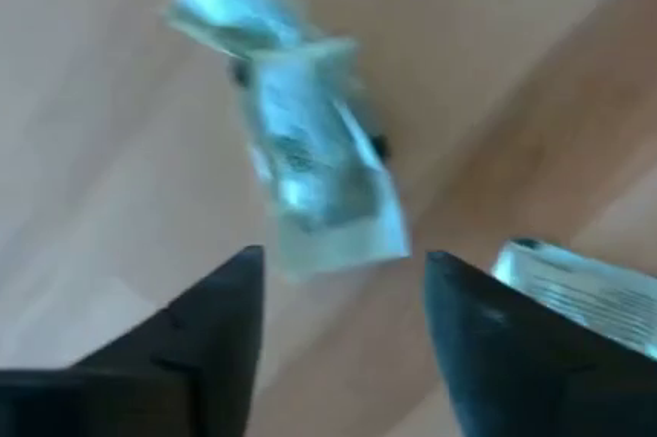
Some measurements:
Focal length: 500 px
Input: Is the crumpled packet at [300, 178] to your left, gripper-wise? Return a boolean.
Output: true
